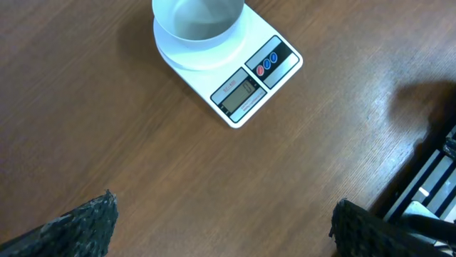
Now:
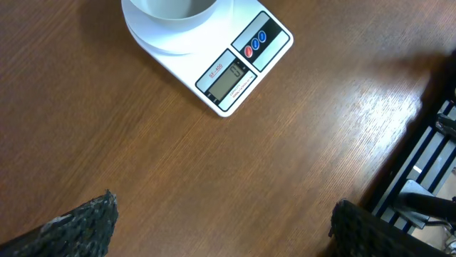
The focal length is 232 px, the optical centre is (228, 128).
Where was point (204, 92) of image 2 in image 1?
[218, 104]
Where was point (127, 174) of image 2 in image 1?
[145, 173]
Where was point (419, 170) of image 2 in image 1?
[425, 193]
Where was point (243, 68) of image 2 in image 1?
[254, 85]
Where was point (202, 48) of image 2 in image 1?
[219, 65]
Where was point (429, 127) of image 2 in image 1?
[437, 150]
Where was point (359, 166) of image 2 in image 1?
[363, 184]
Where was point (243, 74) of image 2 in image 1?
[254, 90]
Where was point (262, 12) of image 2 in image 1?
[275, 36]
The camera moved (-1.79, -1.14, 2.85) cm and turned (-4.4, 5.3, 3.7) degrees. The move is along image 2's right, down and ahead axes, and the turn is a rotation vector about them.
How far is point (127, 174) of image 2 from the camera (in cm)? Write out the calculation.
Match in image 1: (145, 173)
Lens distortion: small
With the camera's turn undone = (145, 173) rotated by (4.4, -5.3, -3.7) degrees = (124, 162)
Parallax in y = 162 - 174 = -12 px
Pixels from centre = 162 - 128 = 34 px
Depth = (focal length * move down - pixels from centre * move ahead) / parallax = (232 * (-1.14) - 34 * 2.85) / (-12) = (-264.48 - 96.9) / (-12) = -361.38 / (-12) = 30.1 cm
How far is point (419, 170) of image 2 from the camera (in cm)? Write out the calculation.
Match in image 1: (425, 193)
Lens distortion: small
With the camera's turn undone = (425, 193) rotated by (4.4, -5.3, -3.7) degrees = (391, 159)
Parallax in x = 391 - 419 = -28 px
Pixels from centre = 391 - 228 = 163 px
Depth = (focal length * move right - pixels from centre * move ahead) / parallax = (232 * (-1.79) - 163 * 2.85) / (-28) = (-415.28 - 464.55) / (-28) = -879.83 / (-28) = 31.4 cm
